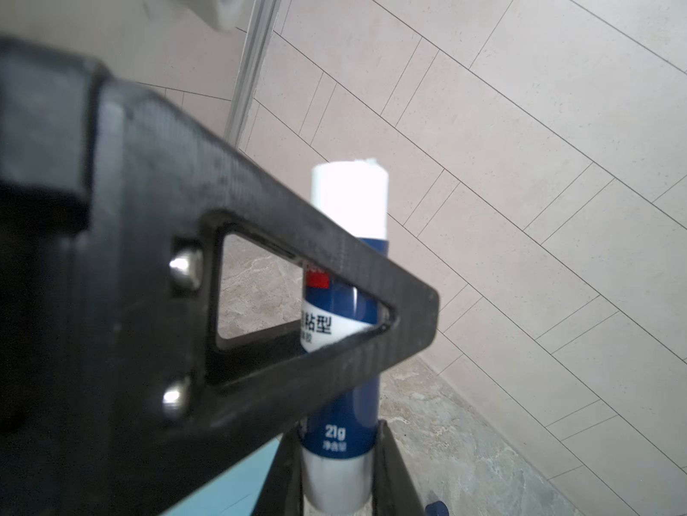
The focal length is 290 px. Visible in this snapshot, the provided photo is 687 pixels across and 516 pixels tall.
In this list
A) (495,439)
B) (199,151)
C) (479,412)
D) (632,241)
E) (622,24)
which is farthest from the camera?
(479,412)

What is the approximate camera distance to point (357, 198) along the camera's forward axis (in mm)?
78

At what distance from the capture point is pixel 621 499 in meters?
0.56

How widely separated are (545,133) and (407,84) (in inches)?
9.71

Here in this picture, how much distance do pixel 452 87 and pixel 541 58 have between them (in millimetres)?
126

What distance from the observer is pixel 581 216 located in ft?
1.60

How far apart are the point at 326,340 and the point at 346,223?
30 mm

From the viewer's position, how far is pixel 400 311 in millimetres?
73

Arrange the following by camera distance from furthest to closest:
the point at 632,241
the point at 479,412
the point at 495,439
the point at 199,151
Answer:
1. the point at 479,412
2. the point at 495,439
3. the point at 632,241
4. the point at 199,151

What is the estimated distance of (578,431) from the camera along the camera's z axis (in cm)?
56.6

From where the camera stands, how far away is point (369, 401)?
79 millimetres

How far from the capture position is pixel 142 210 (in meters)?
0.04

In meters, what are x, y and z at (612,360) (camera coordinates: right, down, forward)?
(0.484, 0.174, 0.512)

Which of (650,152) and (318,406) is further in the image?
(650,152)

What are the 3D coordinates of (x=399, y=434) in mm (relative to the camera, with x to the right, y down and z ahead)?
(99, 290, 487)

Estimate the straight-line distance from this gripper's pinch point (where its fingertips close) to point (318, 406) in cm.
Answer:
3.9

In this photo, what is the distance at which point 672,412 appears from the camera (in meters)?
0.49

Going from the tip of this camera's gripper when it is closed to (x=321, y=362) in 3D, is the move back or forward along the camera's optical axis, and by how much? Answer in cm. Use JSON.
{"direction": "back", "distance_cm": 2.8}

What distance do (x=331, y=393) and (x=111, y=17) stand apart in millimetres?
638

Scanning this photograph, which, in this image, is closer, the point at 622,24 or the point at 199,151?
the point at 199,151

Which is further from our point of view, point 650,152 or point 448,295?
point 448,295

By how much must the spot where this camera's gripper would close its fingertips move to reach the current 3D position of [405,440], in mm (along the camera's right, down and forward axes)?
(109, 241, 394)

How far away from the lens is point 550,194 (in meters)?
0.50

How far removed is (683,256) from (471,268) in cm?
29.3

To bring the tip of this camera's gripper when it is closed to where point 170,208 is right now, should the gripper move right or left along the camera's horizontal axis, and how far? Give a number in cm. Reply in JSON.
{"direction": "left", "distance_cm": 2.4}

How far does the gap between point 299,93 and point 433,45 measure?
28.7 cm

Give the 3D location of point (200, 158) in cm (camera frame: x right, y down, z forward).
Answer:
(-2.3, -1.4, 4.6)
